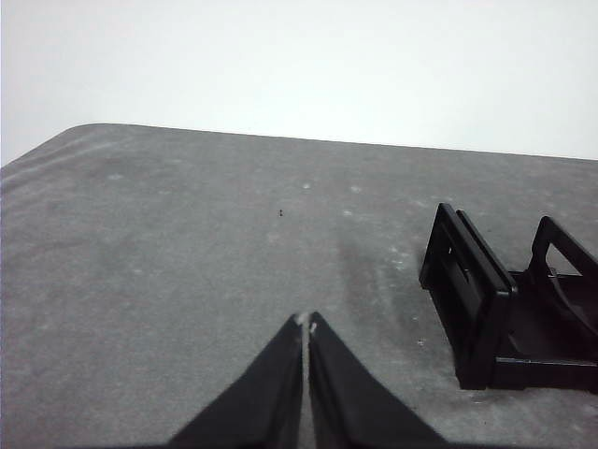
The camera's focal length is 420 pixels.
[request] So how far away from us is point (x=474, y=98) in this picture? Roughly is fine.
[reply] 69 centimetres
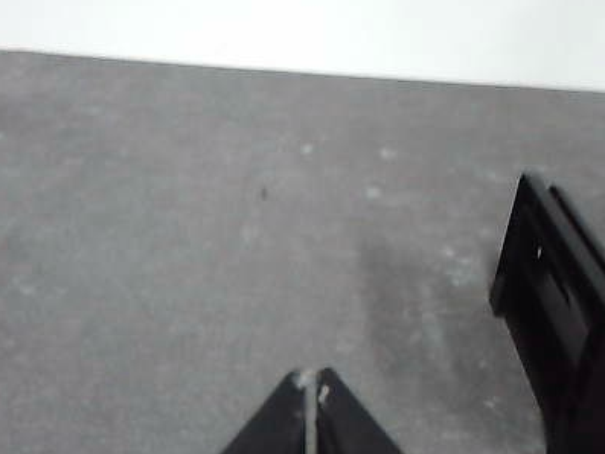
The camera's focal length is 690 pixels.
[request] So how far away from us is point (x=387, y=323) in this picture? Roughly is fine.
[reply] 36 centimetres
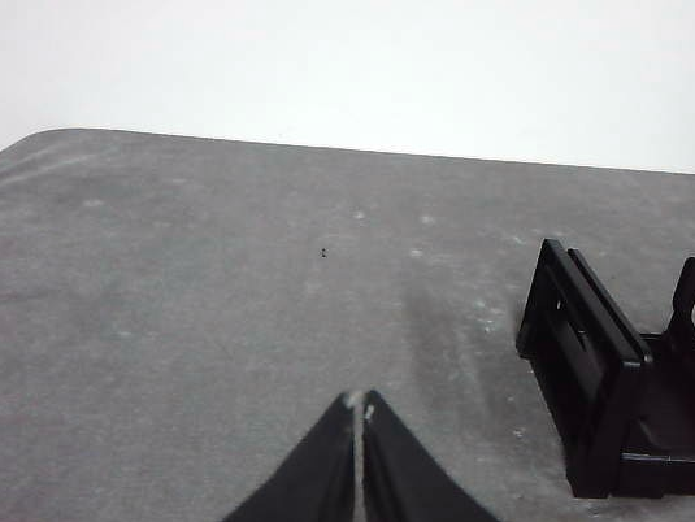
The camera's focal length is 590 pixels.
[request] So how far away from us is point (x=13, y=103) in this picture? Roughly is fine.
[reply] 71 centimetres
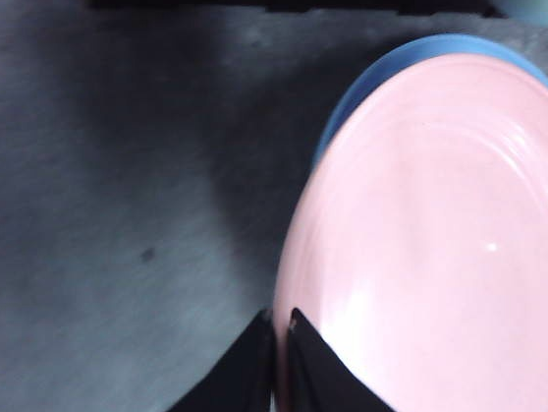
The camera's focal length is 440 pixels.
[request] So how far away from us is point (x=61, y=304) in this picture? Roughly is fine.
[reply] 20 centimetres
